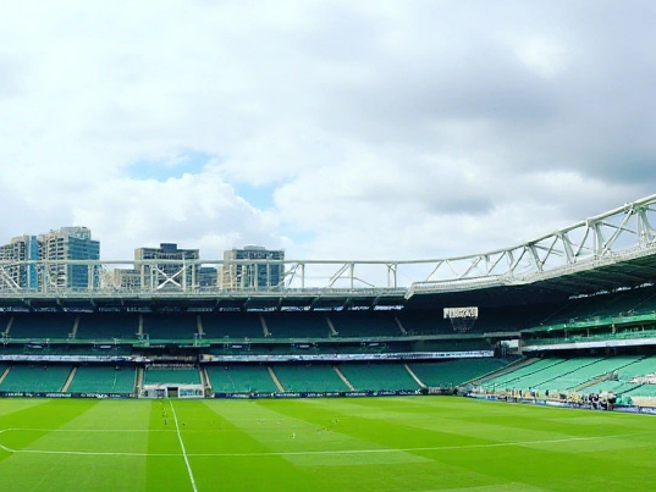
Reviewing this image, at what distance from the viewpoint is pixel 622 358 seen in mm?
69066

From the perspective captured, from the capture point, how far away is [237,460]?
25.2m

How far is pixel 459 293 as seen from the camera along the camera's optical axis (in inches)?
3287

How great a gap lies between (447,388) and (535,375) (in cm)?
914

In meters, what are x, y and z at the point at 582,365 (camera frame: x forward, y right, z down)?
(70.01, 23.45, 11.98)

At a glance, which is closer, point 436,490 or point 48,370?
point 436,490

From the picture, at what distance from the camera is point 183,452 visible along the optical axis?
1062 inches

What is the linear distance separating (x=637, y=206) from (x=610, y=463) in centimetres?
4045

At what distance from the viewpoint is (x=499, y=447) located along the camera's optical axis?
99.7 ft

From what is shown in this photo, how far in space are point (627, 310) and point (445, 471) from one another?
175 ft

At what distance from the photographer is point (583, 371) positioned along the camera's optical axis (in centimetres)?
6697

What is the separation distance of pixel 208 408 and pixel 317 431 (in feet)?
67.3

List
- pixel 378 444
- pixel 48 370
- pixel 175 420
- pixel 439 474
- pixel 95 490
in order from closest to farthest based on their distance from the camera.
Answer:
pixel 95 490 < pixel 439 474 < pixel 378 444 < pixel 175 420 < pixel 48 370

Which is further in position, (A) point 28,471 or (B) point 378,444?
(B) point 378,444

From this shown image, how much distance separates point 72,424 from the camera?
3725cm

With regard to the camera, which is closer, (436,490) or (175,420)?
(436,490)

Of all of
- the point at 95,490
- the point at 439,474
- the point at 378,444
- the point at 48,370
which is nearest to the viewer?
the point at 95,490

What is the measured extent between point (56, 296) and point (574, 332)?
187ft

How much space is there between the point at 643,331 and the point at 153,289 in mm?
49600

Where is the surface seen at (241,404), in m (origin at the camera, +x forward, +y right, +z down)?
(58.36, -8.05, 14.41)

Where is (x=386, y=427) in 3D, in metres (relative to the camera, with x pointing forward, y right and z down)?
(38.22, 2.99, 10.41)

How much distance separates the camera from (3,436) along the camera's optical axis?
30072 mm

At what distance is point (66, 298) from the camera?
7374 cm
